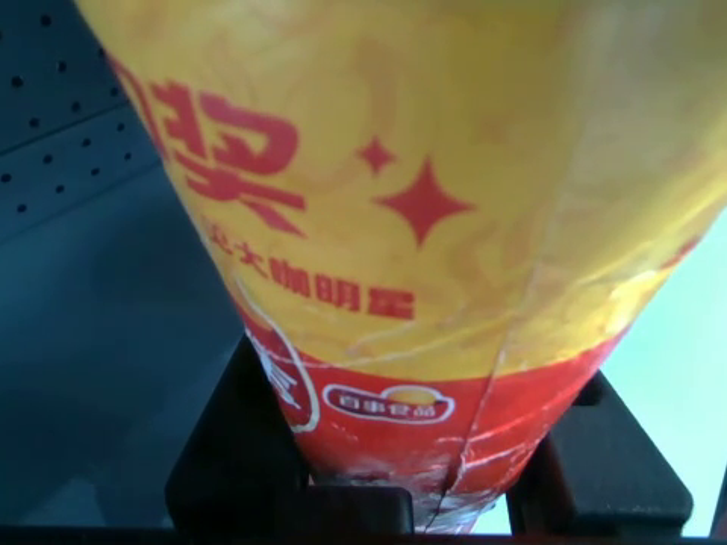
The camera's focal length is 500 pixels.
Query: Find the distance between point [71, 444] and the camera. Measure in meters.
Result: approximately 0.215 meters
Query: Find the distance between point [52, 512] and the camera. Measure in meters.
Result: approximately 0.200 meters
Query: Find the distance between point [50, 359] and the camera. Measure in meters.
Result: approximately 0.235 meters
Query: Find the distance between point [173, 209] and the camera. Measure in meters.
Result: approximately 0.326 meters
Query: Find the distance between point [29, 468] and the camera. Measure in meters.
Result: approximately 0.204 meters
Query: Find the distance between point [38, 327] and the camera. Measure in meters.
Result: approximately 0.245 meters
